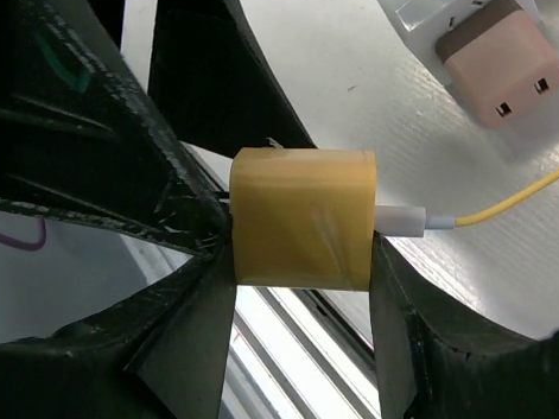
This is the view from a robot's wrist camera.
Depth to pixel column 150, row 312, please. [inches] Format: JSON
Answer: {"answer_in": 3.5}
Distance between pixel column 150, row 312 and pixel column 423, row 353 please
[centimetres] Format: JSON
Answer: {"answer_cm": 5.0}
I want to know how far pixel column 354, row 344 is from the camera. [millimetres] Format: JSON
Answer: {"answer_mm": 261}
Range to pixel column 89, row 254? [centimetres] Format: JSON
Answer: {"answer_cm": 44.8}
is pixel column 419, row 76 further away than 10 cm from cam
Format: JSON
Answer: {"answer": true}
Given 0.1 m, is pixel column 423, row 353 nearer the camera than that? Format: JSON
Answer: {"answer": true}
